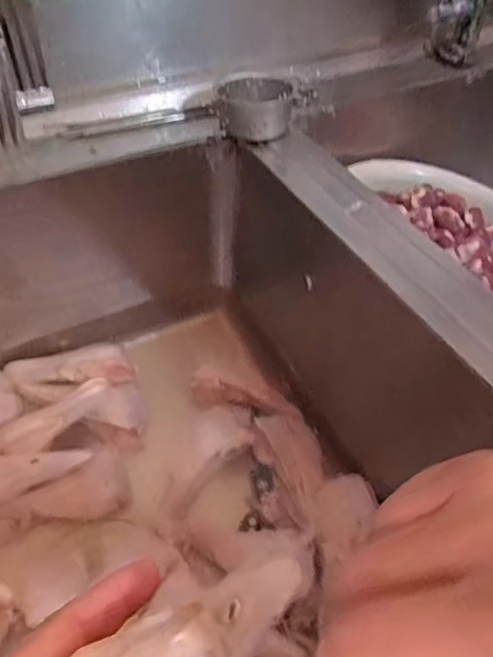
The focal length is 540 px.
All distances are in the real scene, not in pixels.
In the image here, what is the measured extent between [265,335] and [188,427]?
0.433 feet

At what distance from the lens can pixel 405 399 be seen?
42.7 centimetres

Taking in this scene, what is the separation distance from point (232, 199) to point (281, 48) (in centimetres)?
16.8

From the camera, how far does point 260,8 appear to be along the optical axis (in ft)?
1.77

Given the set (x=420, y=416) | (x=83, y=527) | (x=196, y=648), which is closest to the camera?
(x=196, y=648)

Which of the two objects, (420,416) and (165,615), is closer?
(165,615)

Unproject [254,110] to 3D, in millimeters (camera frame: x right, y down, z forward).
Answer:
(7, -198, 489)

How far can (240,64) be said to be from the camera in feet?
1.85

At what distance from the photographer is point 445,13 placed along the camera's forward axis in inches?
22.53

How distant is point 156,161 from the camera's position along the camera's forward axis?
1.745 ft

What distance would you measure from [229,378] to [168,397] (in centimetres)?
6.6

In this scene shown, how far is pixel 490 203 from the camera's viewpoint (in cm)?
63.9

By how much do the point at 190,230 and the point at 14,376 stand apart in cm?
24.0

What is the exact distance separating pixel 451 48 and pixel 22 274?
541mm

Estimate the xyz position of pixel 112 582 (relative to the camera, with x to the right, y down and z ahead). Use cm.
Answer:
(-5.1, 9.6, 20.5)

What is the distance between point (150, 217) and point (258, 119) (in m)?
0.16

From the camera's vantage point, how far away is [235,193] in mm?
545

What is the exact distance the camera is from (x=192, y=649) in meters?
0.18

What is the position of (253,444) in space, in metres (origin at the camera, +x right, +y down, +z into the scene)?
(0.007, 0.113, 0.526)

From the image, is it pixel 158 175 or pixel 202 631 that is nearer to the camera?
pixel 202 631

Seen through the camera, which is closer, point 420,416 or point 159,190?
point 420,416

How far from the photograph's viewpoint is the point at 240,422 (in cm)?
53.4

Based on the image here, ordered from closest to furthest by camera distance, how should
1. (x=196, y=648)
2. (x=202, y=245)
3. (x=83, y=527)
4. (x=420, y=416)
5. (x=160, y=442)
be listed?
(x=196, y=648) < (x=420, y=416) < (x=83, y=527) < (x=160, y=442) < (x=202, y=245)
